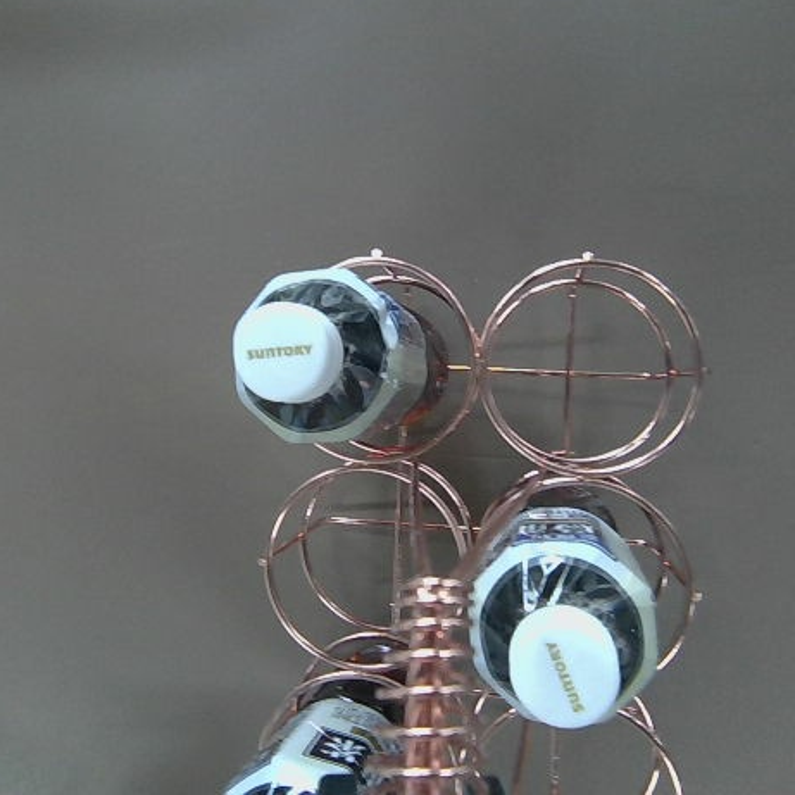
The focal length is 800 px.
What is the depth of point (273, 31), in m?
0.444
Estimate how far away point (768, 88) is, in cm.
43.3
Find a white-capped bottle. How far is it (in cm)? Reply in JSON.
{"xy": [337, 364], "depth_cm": 26.5}
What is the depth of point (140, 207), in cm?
44.8
